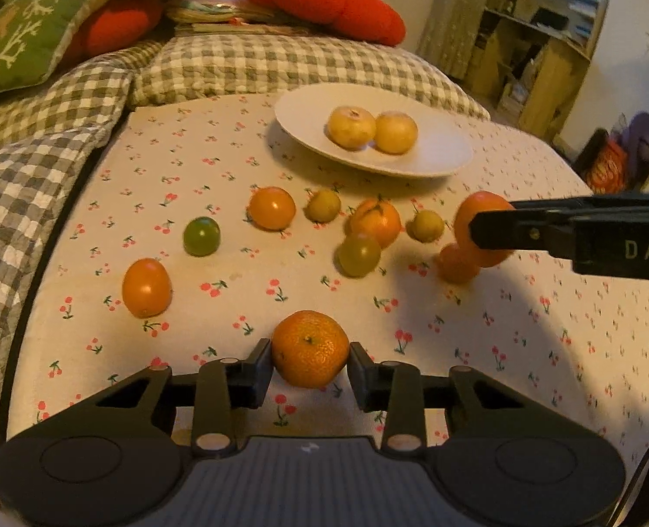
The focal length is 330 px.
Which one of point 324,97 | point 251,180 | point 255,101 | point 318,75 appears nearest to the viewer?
point 251,180

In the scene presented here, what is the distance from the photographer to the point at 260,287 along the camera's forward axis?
0.210 metres

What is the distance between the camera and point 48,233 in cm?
18.4

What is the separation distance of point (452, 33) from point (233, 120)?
2269 mm

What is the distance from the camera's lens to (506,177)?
38.8 centimetres

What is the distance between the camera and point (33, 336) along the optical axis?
0.495 feet

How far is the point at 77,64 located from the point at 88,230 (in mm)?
412

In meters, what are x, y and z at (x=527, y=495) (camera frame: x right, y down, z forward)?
(0.037, 0.040, 0.037)

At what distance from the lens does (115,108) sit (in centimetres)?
29.0

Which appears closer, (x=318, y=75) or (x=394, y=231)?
(x=394, y=231)

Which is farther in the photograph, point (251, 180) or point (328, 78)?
point (328, 78)

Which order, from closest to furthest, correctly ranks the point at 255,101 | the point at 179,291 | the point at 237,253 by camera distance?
the point at 179,291, the point at 237,253, the point at 255,101

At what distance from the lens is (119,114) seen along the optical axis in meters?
0.289

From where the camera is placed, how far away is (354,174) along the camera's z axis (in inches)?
12.23

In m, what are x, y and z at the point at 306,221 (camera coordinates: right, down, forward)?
(-0.015, -0.034, 0.258)

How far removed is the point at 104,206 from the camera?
23.8 centimetres

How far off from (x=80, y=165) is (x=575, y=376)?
471mm

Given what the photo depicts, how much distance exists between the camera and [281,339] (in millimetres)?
137

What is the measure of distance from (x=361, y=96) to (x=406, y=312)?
293 millimetres

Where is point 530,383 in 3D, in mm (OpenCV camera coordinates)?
(151, 86, 190)

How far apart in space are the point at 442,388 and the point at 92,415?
0.323 feet

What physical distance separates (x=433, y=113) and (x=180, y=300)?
35.4cm

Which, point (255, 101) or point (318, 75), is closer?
point (255, 101)
